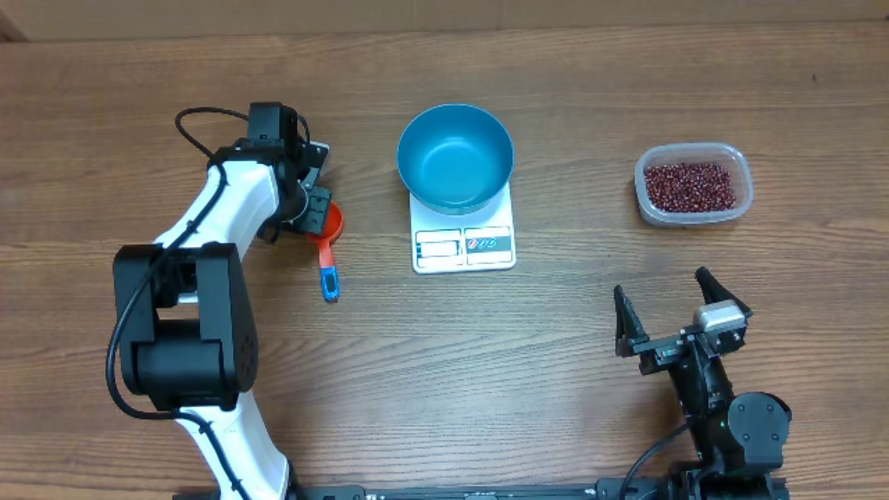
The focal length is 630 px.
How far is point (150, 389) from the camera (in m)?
0.51
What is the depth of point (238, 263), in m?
0.51
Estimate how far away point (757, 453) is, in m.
0.58
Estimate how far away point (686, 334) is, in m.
0.69
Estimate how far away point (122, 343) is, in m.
0.49
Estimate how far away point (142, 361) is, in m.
0.50
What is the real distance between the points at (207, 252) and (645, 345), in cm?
45.5
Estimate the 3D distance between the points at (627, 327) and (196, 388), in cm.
44.5
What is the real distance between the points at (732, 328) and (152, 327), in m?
0.59
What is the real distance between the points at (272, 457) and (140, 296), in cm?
25.8
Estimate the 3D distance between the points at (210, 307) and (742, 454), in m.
0.49
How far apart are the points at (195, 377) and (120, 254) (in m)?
0.11
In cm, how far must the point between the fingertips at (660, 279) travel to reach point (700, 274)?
4.8
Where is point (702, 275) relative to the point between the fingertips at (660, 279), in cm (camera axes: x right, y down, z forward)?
4.8, -0.5, -0.3
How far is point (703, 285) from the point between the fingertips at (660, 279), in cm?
5.1
